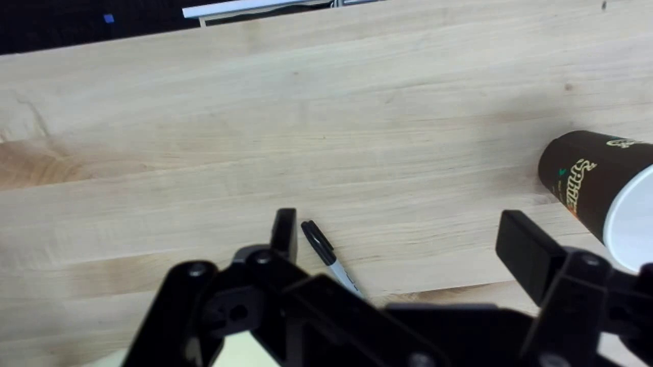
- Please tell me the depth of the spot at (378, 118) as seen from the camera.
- around 31.8 cm
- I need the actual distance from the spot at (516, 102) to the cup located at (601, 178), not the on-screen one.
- around 9.4 cm
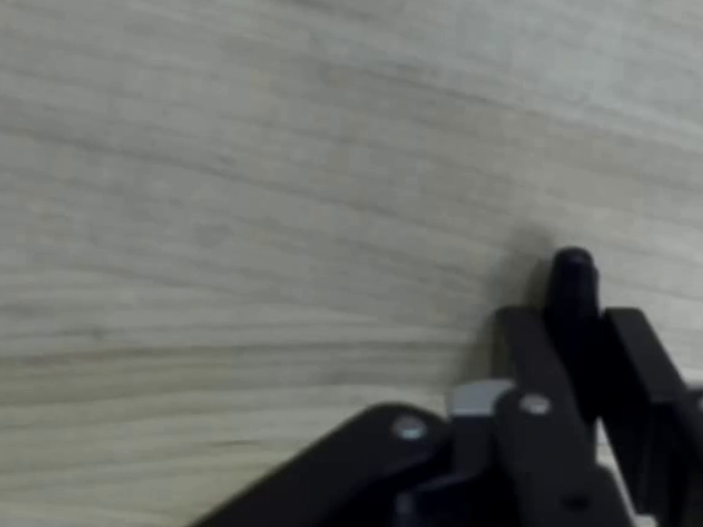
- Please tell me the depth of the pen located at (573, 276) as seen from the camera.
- around 15.9 cm
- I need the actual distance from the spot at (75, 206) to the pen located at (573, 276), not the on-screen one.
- around 8.6 cm
